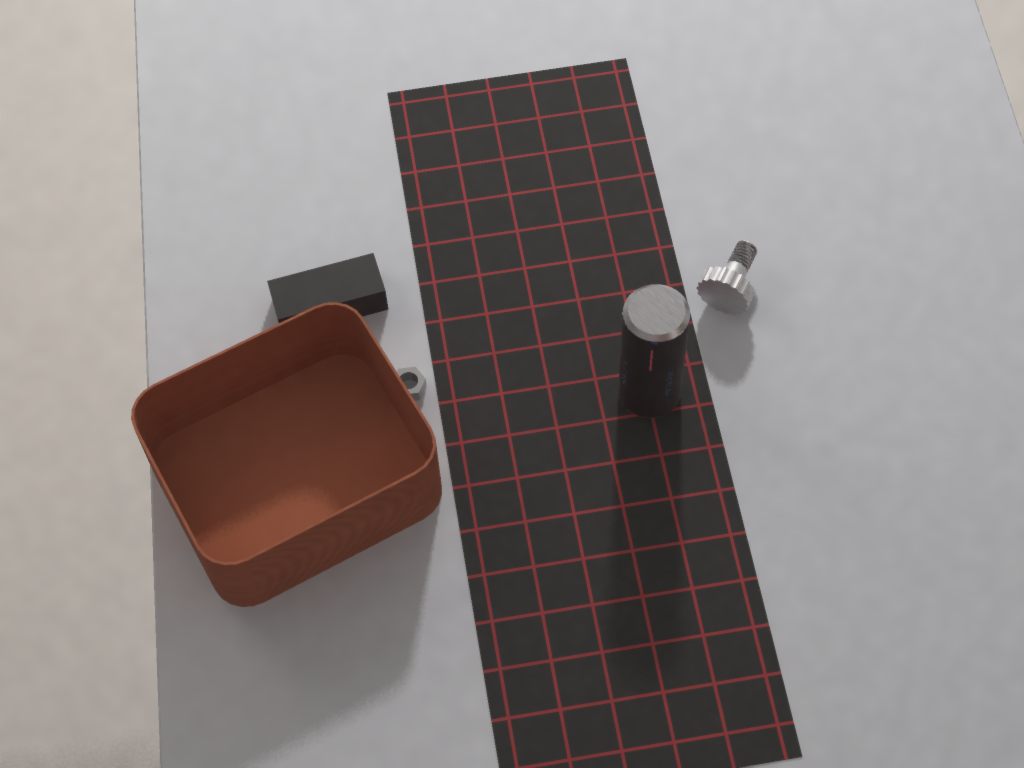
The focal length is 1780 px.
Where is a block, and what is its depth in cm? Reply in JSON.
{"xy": [331, 287], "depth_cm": 153.8}
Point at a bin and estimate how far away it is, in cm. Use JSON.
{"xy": [289, 452], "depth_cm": 149.1}
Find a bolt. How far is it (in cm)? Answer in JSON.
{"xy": [729, 282], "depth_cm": 151.1}
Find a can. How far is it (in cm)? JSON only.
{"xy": [653, 350], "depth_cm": 139.9}
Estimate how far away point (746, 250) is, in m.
1.546
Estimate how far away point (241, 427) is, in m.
1.504
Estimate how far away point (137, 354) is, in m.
2.322
